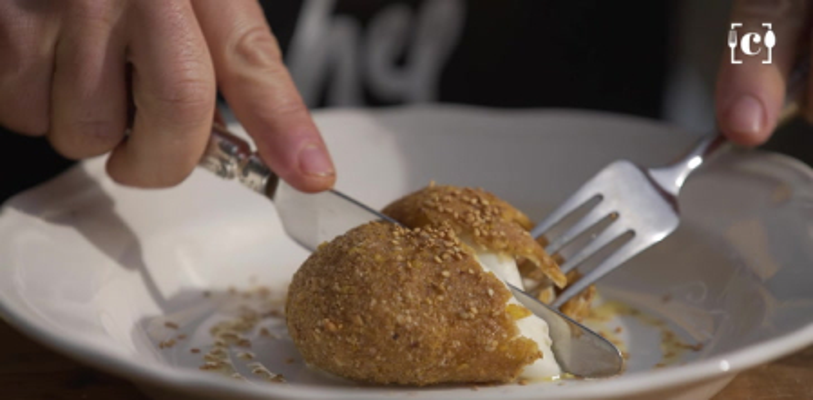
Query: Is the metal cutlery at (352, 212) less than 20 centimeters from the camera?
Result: Nope
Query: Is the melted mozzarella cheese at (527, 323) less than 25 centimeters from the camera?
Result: Nope
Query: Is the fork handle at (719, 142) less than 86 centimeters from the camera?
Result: Yep
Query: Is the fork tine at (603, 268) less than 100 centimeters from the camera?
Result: Yep
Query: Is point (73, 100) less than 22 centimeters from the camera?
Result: Nope
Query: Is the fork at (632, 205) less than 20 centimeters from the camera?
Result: Nope
